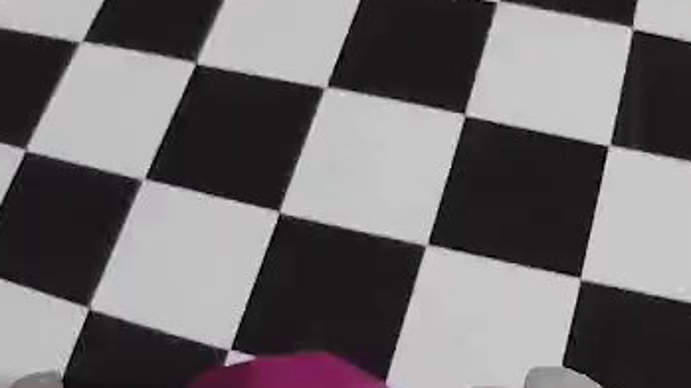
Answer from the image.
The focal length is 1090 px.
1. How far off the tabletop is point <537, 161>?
roughly 0.0 centimetres
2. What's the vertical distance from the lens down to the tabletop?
roughly 12.3 centimetres
